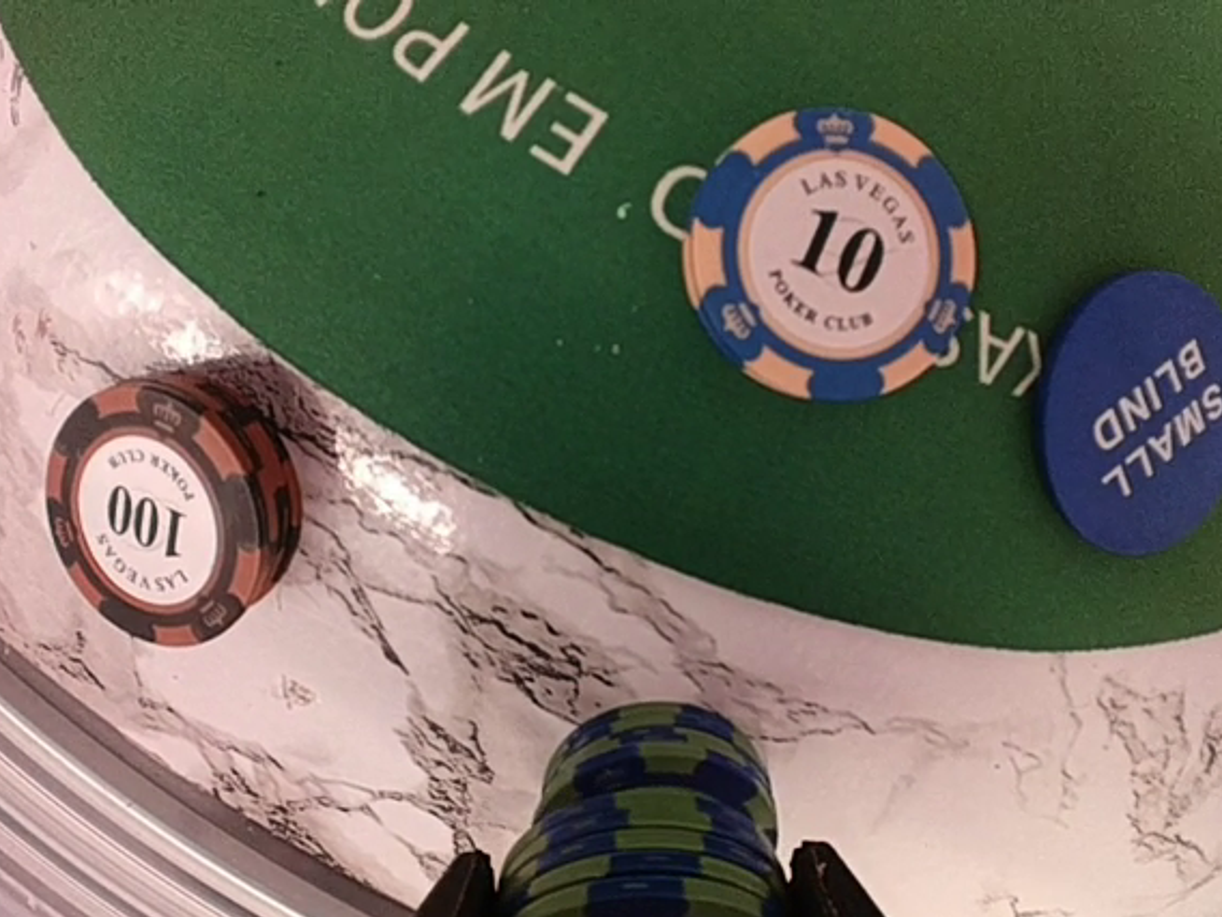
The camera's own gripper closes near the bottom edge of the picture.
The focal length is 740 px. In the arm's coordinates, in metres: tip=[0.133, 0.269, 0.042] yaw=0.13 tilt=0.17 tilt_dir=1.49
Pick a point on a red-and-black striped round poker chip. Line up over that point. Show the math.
Red-and-black striped round poker chip: pixel (171, 485)
Spot straight below the gripper: (643, 887)
Error right in the picture ≈ -0.064 m
Error up in the picture ≈ 0.056 m
Picture right, in the arm's axes = (cos(yaw), sin(yaw)) = (cos(0.13), sin(0.13)) = (0.992, 0.130)
Picture up, in the arm's axes = (-sin(yaw), cos(yaw)) = (-0.130, 0.992)
Move = error right * picture right + error up * picture up = -0.064 * (0.992, 0.130) + 0.056 * (-0.130, 0.992) = (-0.071, 0.047) m
Goal = tip + move = (0.133, 0.269) + (-0.071, 0.047) = (0.062, 0.316) m
Length of the move = sqrt((-0.071)^2 + 0.047^2) = 0.085 m
Lined up already (within 0.02 m)? 0.085 >= 0.02, so no
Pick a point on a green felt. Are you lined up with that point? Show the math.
Green felt: pixel (482, 295)
Spot straight below the gripper: (643, 887)
Error right in the picture ≈ -0.020 m
Error up in the picture ≈ 0.077 m
Picture right, in the arm's axes = (cos(yaw), sin(yaw)) = (cos(0.13), sin(0.13)) = (0.992, 0.130)
Picture up, in the arm's axes = (-sin(yaw), cos(yaw)) = (-0.130, 0.992)
Move = error right * picture right + error up * picture up = -0.020 * (0.992, 0.130) + 0.077 * (-0.130, 0.992) = (-0.030, 0.074) m
Goal = tip + move = (0.133, 0.269) + (-0.030, 0.074) = (0.103, 0.343) m
Length of the move = sqrt((-0.030)^2 + 0.074^2) = 0.080 m
Lined up (within 0.02 m)? 0.080 >= 0.02, so no
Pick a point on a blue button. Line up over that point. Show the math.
Blue button: pixel (1147, 382)
Spot straight below the gripper: (643, 887)
Error right in the picture ≈ 0.084 m
Error up in the picture ≈ 0.067 m
Picture right, in the arm's axes = (cos(yaw), sin(yaw)) = (cos(0.13), sin(0.13)) = (0.992, 0.130)
Picture up, in the arm's axes = (-sin(yaw), cos(yaw)) = (-0.130, 0.992)
Move = error right * picture right + error up * picture up = 0.084 * (0.992, 0.130) + 0.067 * (-0.130, 0.992) = (0.075, 0.077) m
Goal = tip + move = (0.133, 0.269) + (0.075, 0.077) = (0.208, 0.346) m
Length of the move = sqrt(0.075^2 + 0.077^2) = 0.107 m
Lined up already (within 0.02 m)? 0.107 >= 0.02, so no
